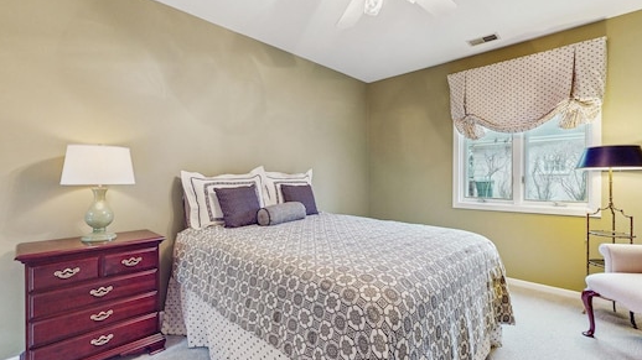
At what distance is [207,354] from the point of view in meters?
2.04

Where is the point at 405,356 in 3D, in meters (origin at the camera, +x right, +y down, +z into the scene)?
(0.32, 0.67, 1.12)

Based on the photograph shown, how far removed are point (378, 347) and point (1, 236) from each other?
7.65ft

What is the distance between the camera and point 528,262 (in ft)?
10.2

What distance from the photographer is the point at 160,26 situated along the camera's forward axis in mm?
2485

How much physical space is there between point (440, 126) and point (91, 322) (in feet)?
12.4

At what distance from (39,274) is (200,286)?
0.83m

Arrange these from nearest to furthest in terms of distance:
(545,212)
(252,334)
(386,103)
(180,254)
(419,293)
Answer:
(419,293) < (252,334) < (180,254) < (545,212) < (386,103)

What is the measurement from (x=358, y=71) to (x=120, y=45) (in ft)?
8.92

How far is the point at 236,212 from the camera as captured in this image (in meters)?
2.41

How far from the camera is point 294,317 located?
133cm

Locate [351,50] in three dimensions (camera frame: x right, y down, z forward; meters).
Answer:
(0.35, -1.48, 3.34)

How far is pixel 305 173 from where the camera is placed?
11.3 feet

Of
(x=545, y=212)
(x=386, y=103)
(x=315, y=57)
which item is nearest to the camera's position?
(x=545, y=212)

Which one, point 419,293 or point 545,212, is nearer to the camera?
point 419,293

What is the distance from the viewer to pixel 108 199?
2.24 metres

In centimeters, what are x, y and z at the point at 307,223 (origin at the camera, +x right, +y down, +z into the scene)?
(-11, 37, 251)

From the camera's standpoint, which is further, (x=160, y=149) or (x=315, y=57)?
(x=315, y=57)

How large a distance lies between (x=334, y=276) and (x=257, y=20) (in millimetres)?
2455

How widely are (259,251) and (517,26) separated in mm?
3055

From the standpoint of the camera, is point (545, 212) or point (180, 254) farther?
point (545, 212)

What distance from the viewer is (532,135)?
10.4ft

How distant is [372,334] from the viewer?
108 centimetres
